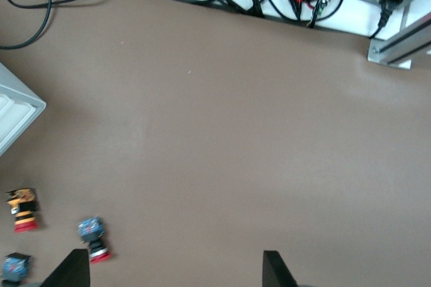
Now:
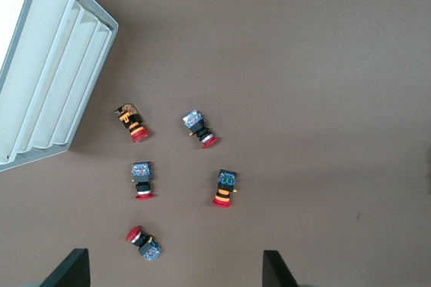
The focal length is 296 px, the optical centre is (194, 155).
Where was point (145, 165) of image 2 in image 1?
[21, 261]
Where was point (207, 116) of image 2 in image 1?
[109, 226]
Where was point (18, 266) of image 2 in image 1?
out of view
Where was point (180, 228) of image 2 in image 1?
out of view
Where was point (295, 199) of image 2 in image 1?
out of view
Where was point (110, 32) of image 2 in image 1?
[33, 109]
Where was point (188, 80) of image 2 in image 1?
[101, 181]
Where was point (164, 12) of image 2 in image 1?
[98, 106]
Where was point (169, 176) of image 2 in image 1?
hidden
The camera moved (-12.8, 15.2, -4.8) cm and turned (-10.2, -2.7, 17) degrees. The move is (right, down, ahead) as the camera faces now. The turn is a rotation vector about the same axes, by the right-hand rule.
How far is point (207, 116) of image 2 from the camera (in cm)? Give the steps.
Match in image 1: (109, 226)
Lens distortion: small
Corrected for the turn = (109, 226) rotated by (10.2, 2.7, -17) degrees = (142, 191)
Shift in y = 191 - 116 = 75 px
Pixels from centre = 191 - 155 = 36 px
Depth = (focal length * move down - pixels from centre * move ahead) / shift = (296 * 15.2 - 36 * (-4.8)) / 75 = (4499.2 - (-172.8)) / 75 = 4672 / 75 = 62.3 cm
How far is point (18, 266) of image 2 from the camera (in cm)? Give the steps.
Match in image 1: out of view, so can't triangulate
Estimated depth ≈ 69.0 cm
